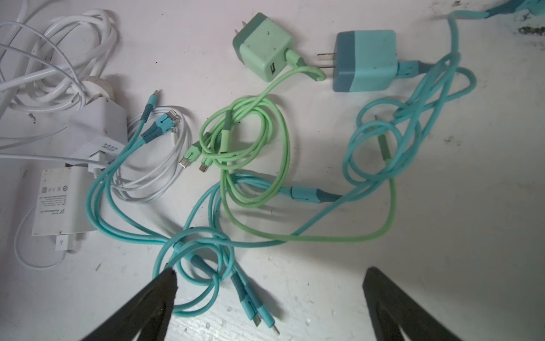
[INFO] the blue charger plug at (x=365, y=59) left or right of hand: Right.
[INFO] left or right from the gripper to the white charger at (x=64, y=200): Left.
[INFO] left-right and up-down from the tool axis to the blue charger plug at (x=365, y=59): Right by 3.0 in, then up by 3.6 in.
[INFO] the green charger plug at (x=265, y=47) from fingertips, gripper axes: Left by 0.1 in, then up by 4.0 in, then forward by 5.4 in.
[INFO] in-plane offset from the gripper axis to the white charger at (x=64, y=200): Left by 8.2 in, then down by 1.1 in.
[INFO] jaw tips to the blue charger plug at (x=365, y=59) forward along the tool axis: 4.3 in.
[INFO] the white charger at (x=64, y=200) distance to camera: 7.6 in.
